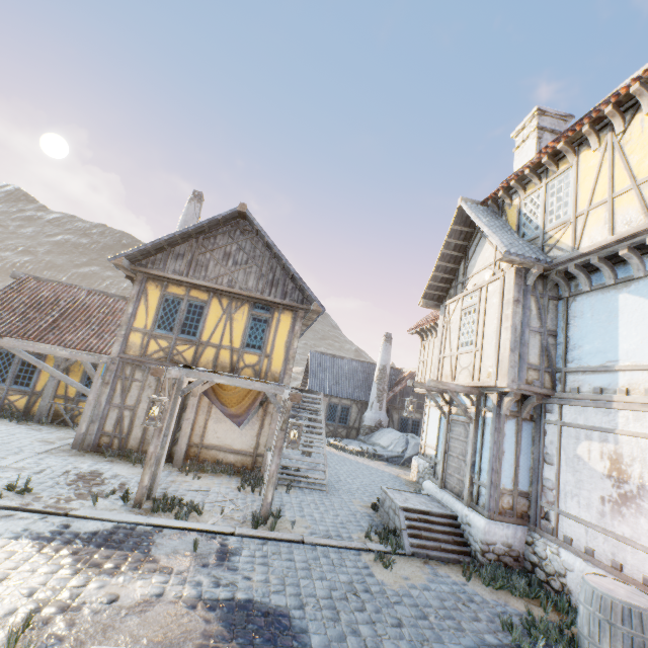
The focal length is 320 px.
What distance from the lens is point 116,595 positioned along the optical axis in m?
4.31

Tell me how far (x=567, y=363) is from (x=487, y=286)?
2793 mm

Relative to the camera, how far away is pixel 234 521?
7.14 metres

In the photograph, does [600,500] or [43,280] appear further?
[43,280]

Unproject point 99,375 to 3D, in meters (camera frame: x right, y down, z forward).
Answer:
(-6.82, 1.55, 9.85)

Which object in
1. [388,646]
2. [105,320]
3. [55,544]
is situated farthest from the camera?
[105,320]

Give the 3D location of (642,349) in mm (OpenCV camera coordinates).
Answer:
(5870, 476, 5973)

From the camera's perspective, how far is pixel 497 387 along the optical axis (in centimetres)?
789

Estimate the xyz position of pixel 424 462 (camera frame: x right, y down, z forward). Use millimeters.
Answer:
(4424, 6069, 14227)

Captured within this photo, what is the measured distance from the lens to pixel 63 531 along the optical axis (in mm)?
5559

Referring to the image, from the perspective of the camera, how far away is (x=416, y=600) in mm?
5488

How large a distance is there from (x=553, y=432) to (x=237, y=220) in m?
11.4

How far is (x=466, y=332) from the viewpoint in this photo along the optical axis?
9.77m

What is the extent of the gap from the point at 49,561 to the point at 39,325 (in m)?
11.7

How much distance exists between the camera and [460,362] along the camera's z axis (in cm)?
977

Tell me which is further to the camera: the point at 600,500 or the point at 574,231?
the point at 574,231

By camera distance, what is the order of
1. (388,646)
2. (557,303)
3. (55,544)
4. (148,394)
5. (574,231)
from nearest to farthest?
(388,646) < (55,544) < (574,231) < (557,303) < (148,394)

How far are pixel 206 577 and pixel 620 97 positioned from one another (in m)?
11.6

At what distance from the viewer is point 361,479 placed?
43.0 feet

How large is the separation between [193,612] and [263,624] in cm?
94

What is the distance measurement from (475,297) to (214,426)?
30.6 ft

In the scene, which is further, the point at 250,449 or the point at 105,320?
the point at 105,320

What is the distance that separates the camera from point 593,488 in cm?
626
